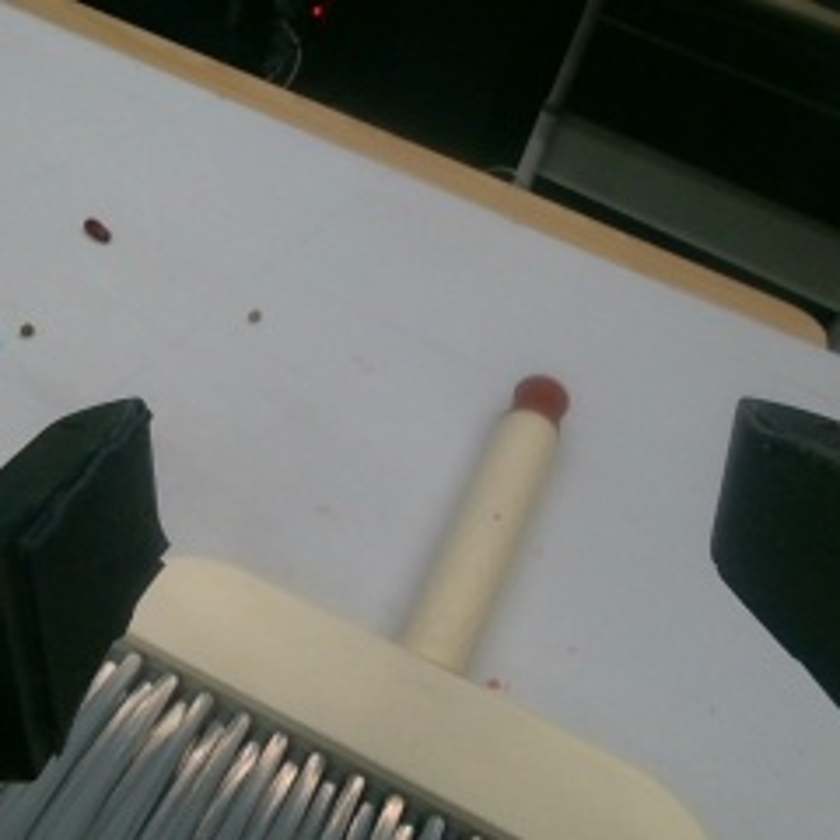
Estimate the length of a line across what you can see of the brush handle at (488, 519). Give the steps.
Real span ≈ 2.0 cm
Endpoints: (460, 507), (518, 532)
Span in the image = √((518 − 460)² + (532 − 507)²) = 63 px
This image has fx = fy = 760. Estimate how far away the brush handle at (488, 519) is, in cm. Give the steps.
Distance from the camera = focal length × real span / span in the image = 760 × 2.0 / 63 = 24.1 cm
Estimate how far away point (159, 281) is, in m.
0.316
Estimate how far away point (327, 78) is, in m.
1.923
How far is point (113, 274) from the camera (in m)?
0.312
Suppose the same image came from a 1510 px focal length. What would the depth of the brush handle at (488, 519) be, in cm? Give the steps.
Distance from the camera = focal length × real span / span in the image = 1510 × 2.0 / 63 = 47.9 cm
